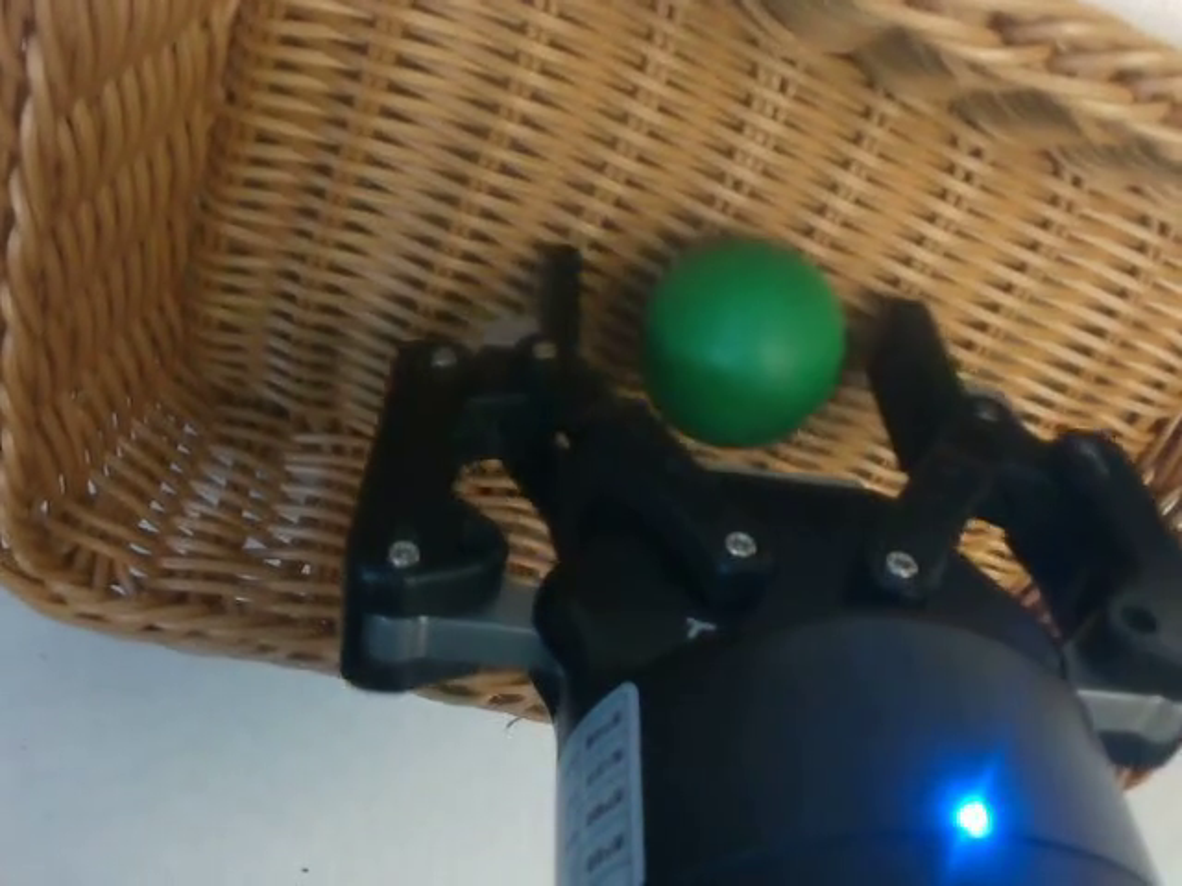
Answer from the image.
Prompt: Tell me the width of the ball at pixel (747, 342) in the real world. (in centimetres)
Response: roughly 4.2 centimetres

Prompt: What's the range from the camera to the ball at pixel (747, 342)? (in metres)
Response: Looks like 0.225 metres.

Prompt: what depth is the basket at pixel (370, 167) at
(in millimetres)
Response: Estimated at 233 millimetres.

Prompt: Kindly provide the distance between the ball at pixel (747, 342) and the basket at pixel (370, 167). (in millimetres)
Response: roughly 86 millimetres

